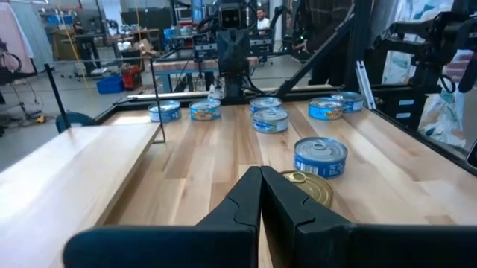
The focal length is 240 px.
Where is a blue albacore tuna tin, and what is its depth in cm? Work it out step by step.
Pixel: (320, 152)
Edges: (295, 156), (345, 158)
Size in the image = sqrt((345 - 295)**2 + (158 - 156)**2) = 50 px
Actual size ~ 7.7 cm
Distance from the camera = focal length * actual size / size in the image = 240 * 7.7 / 50 = 37.0 cm
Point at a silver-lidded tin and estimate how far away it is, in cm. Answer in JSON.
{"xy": [262, 103], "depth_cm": 63.8}
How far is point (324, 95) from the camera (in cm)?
74.9
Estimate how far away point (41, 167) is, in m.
0.37
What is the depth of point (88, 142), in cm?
44.4
